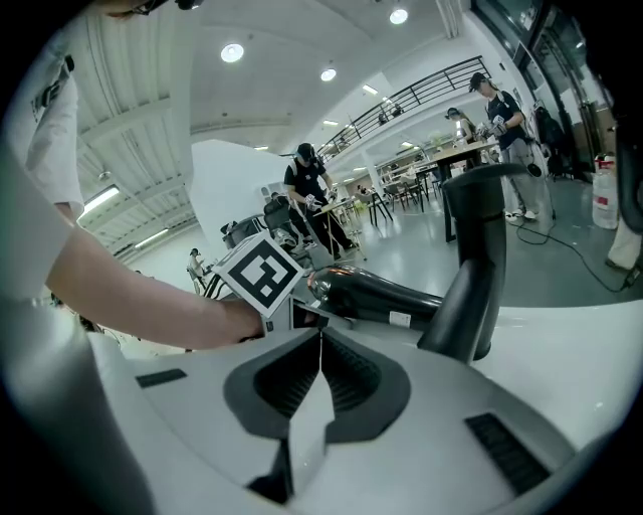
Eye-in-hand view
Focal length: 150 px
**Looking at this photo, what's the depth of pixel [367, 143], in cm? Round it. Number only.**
499

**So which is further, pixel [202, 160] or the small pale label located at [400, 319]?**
pixel [202, 160]

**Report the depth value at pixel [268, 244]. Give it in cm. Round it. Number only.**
15

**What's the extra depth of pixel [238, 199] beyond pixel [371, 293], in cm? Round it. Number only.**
287

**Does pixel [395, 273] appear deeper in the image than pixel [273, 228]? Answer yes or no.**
no

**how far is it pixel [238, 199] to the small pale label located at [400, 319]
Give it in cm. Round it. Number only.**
375

